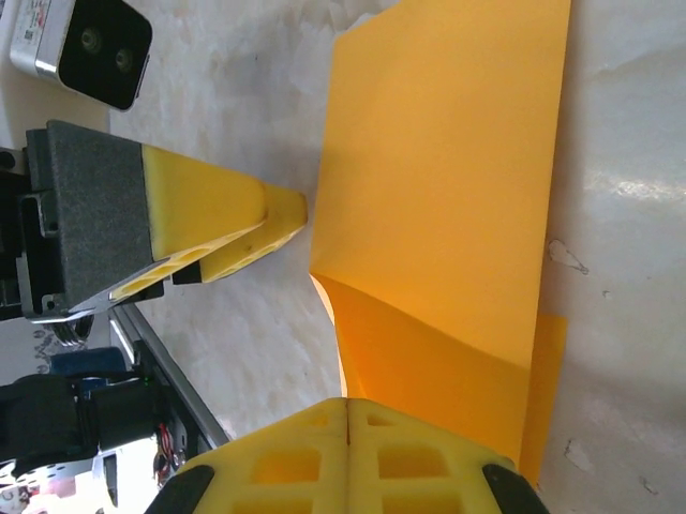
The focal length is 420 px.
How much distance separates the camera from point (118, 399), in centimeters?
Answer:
It's roughly 40.4 cm from the lens.
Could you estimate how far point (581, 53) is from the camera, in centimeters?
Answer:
That's 10.4 cm.
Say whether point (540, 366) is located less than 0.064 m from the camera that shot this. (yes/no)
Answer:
No
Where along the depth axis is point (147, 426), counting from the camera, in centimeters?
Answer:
I'd say 41.6 cm.
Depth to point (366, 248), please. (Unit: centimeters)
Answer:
The camera is 16.6 cm from point (366, 248).
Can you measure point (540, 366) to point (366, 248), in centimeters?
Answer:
Looks like 7.5 cm.
